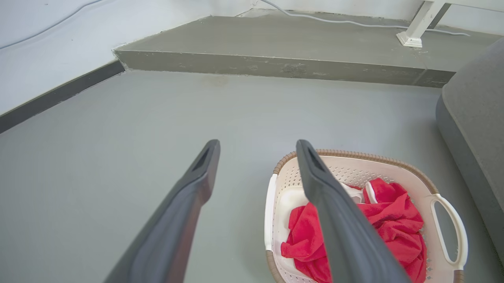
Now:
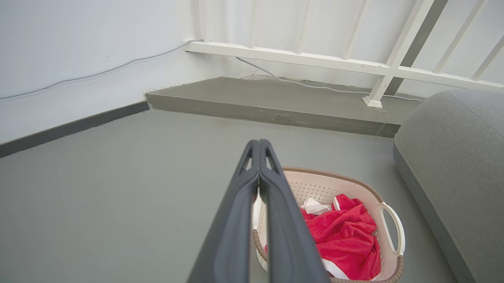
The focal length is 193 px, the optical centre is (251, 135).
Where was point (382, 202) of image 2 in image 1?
[436, 193]
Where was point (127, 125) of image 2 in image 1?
[100, 95]
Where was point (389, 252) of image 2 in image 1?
[440, 260]
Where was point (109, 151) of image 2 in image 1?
[83, 133]
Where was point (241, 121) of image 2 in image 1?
[241, 77]
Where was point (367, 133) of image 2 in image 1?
[401, 82]
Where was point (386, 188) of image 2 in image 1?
[424, 157]
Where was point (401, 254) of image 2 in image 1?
[460, 269]
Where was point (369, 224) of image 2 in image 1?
[414, 220]
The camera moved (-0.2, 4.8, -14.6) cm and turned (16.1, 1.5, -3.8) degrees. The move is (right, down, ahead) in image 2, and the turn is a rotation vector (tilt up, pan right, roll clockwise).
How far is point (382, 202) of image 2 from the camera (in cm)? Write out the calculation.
Match in image 1: (436, 193)
Lens distortion: too large to triangulate
Depth by eye ~ 41.0 cm
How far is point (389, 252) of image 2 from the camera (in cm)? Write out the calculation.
Match in image 1: (440, 260)
Lens distortion: too large to triangulate
Depth by eye ~ 35.8 cm
